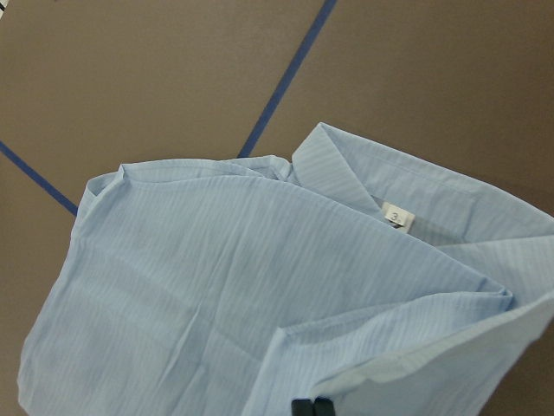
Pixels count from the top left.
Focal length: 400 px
Prompt: What's the range from the camera to the spot at pixel column 41, row 35? No need to be exact. Use a full sentence.
Response: The spot at pixel column 41, row 35 appears at a camera distance of 473 mm.

Prompt: the depth at the spot at pixel column 325, row 288? No need to be exact. Use a full sentence.
Response: The picture puts the spot at pixel column 325, row 288 at a depth of 321 mm.

Prompt: Work out how far the spot at pixel column 45, row 140 is from the camera's viewpoint. No need to be exact. Use a full sentence.
Response: The range from the camera to the spot at pixel column 45, row 140 is 455 mm.

Prompt: Is it the spot at pixel column 386, row 194 or the spot at pixel column 60, row 396 that's closer to the camera? Use a full sentence.
Response: Between the spot at pixel column 386, row 194 and the spot at pixel column 60, row 396, the one more in the foreground is the spot at pixel column 386, row 194.

Prompt: How far back from the lens is the spot at pixel column 483, row 360? No need to be exact. Use a full sentence.
Response: The distance from the camera to the spot at pixel column 483, row 360 comes out to 239 mm.

Prompt: i need the depth for the spot at pixel column 503, row 218
No need to be exact. Use a full sentence.
Response: Along the camera's viewing axis, the spot at pixel column 503, row 218 is 284 mm out.

